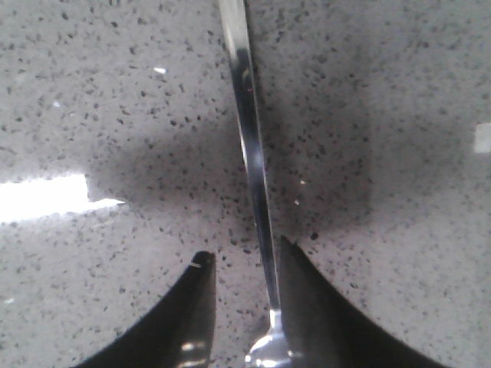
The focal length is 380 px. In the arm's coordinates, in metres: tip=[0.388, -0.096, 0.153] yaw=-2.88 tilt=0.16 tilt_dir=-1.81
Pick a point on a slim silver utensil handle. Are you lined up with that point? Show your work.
Slim silver utensil handle: at (238, 21)
Going straight down, the gripper lands at: (243, 231)
Error right in the picture ≈ 0.000 m
Error up in the picture ≈ 0.081 m
Picture right, in the arm's axes = (cos(yaw), sin(yaw)) = (cos(-2.88), sin(-2.88)) = (-0.966, -0.259)
Picture up, in the arm's axes = (-sin(yaw), cos(yaw)) = (0.259, -0.966)
Move = error right × picture right + error up × picture up = 0.000 × (-0.966, -0.259) + 0.081 × (0.259, -0.966) = (0.021, -0.078) m
New position = tip + move = (0.388, -0.096) + (0.021, -0.078) = (0.409, -0.174) m
Length of the move = √(0.021² + (-0.078)²) = 0.081 m
Lined up (within 0.02 m)? 0.081 ≥ 0.02, so no
